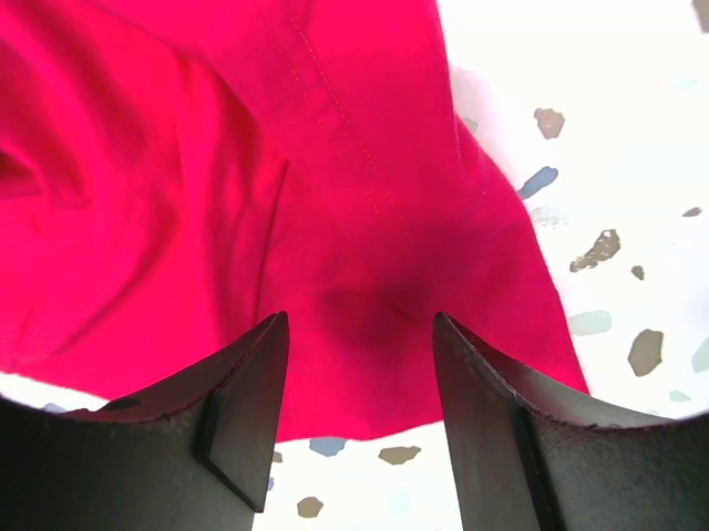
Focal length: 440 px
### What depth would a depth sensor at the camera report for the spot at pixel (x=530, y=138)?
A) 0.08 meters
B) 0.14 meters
B

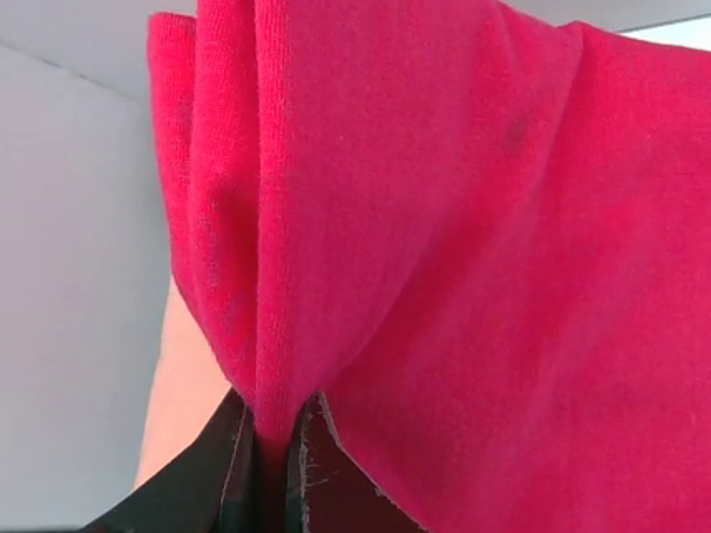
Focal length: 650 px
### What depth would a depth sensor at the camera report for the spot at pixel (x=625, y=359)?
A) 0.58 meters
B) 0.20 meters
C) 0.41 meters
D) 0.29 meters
B

